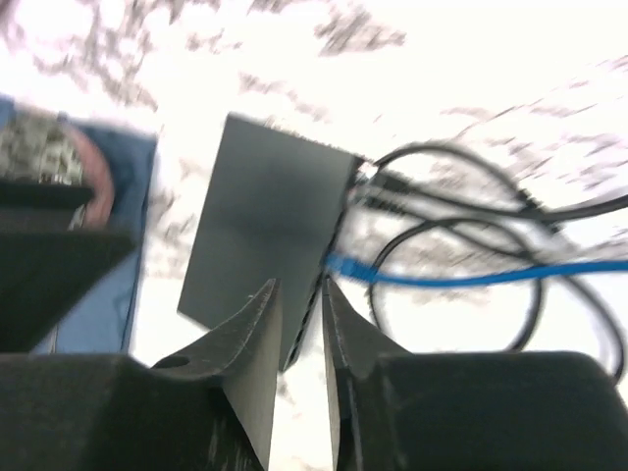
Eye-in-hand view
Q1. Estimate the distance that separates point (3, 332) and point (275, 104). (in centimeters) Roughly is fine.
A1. About 21cm

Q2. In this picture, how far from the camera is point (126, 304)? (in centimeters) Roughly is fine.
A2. About 34cm

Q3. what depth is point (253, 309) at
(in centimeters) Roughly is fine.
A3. About 11cm

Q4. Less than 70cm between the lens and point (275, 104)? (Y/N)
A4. Y

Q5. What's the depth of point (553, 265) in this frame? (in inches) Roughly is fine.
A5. About 9in

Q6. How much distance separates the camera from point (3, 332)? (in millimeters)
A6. About 134mm

